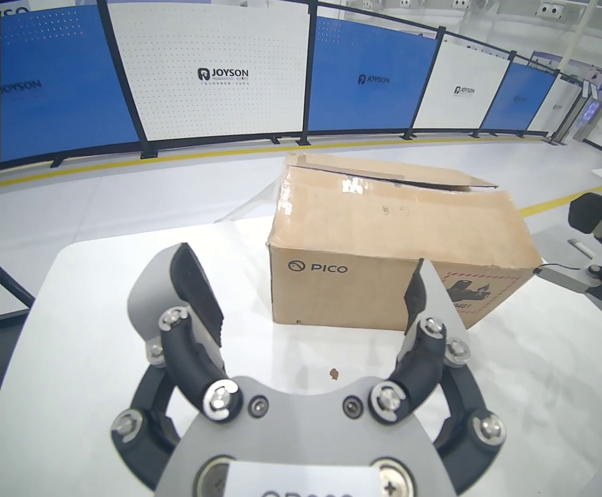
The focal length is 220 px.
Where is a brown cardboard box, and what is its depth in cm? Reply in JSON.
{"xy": [354, 227], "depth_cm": 24.3}
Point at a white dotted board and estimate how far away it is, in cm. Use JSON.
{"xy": [166, 42], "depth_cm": 151.8}
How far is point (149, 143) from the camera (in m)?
1.935
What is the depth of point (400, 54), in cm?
217.7
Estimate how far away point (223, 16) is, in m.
1.544
